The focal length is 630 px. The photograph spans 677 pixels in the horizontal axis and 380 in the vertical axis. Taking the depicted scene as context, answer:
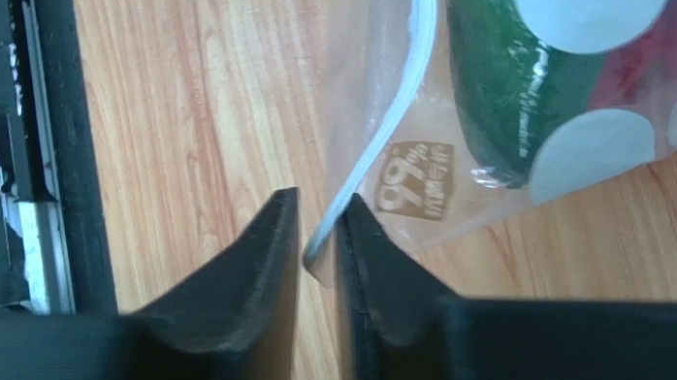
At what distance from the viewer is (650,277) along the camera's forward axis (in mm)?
249

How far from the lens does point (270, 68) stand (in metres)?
0.290

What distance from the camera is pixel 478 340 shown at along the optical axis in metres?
0.035

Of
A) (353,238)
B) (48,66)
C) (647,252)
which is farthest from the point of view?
(48,66)

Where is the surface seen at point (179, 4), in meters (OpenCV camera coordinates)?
(-0.080, -0.093, 0.303)

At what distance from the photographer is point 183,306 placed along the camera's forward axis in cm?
8.4

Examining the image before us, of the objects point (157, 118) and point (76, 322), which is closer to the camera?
point (76, 322)

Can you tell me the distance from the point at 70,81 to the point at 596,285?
27.2cm

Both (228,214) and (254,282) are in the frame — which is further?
(228,214)

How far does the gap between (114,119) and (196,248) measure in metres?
0.079

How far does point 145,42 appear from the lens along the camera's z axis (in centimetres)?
30.8

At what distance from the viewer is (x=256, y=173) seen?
0.291 m

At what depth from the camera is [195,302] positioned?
8.4cm

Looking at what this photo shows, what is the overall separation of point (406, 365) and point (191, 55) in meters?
0.279

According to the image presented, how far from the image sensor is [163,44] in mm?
305

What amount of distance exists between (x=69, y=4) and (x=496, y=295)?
26.2cm

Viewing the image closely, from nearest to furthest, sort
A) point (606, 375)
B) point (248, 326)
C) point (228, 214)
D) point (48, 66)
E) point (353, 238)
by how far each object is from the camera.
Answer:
point (606, 375)
point (248, 326)
point (353, 238)
point (228, 214)
point (48, 66)

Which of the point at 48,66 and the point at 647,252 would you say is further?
the point at 48,66

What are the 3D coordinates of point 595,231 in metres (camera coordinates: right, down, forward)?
(0.102, 0.016, 0.254)

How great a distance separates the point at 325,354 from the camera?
282 mm

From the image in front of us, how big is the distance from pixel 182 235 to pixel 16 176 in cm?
10.4

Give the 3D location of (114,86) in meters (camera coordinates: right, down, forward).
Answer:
(-0.115, -0.053, 0.312)

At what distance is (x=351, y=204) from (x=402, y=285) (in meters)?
0.046
